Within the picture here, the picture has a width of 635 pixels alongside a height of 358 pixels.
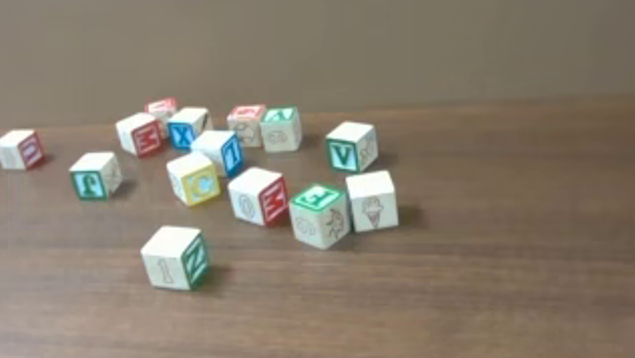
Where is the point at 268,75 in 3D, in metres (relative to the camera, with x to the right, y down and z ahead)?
(-0.049, -0.103, 0.646)

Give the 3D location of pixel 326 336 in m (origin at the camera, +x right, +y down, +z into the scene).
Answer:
(0.005, 0.088, 0.368)

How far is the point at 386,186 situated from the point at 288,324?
4.66 inches

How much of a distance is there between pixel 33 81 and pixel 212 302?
0.44 m

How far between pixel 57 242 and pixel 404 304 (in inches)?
11.10

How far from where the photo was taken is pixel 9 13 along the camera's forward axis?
26.50 inches

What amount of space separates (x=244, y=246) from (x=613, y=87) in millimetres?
358

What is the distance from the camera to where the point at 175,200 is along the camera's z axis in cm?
53.3

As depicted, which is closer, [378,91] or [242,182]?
[242,182]

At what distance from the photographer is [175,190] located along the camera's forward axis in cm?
53.3

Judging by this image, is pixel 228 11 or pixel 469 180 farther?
pixel 228 11

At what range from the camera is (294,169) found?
0.55 meters

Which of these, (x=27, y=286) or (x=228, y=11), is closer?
(x=27, y=286)

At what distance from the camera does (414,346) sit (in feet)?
1.15

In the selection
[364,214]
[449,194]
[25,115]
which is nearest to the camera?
[364,214]

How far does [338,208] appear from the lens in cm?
43.8

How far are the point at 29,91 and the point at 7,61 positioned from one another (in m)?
0.04

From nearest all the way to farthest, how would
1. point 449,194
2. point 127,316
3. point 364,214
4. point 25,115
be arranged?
point 127,316
point 364,214
point 449,194
point 25,115

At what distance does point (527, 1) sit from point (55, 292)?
44.1 cm

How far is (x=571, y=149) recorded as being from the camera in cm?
50.7

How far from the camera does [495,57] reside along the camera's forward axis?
58.8 cm

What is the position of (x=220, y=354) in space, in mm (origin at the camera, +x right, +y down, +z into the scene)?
(-55, 98, 368)

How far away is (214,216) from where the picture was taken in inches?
19.81
